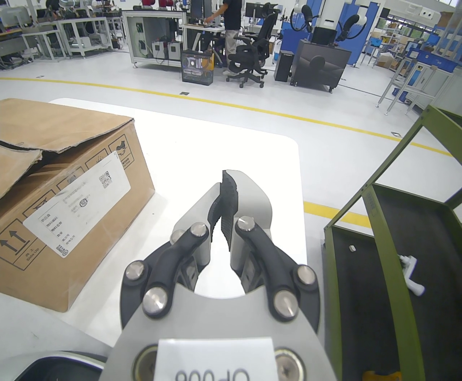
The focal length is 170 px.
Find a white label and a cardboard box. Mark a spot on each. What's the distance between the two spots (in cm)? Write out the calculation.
White label: at (68, 217), depth ~ 18.1 cm
Cardboard box: at (76, 182), depth ~ 18.1 cm
Gap across the image ~ 4.0 cm
Depth gap = 18.1 - 18.1 = 0.0 cm
Distance = sqrt(gap across the image**2 + depth gap**2) = sqrt(4.0**2 + 0.0**2) = 4.0 cm
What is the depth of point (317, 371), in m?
0.04
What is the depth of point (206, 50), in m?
2.72
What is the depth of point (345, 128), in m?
2.00
